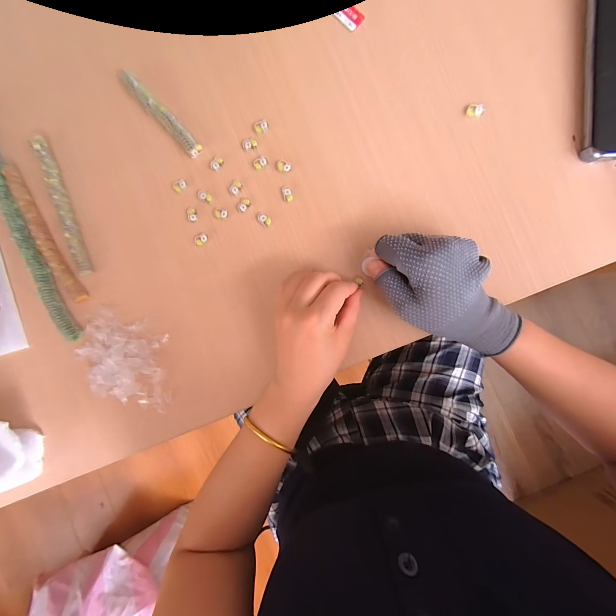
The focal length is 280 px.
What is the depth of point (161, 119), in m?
0.304
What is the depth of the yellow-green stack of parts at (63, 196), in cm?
31.9
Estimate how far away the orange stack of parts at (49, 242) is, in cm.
32.2
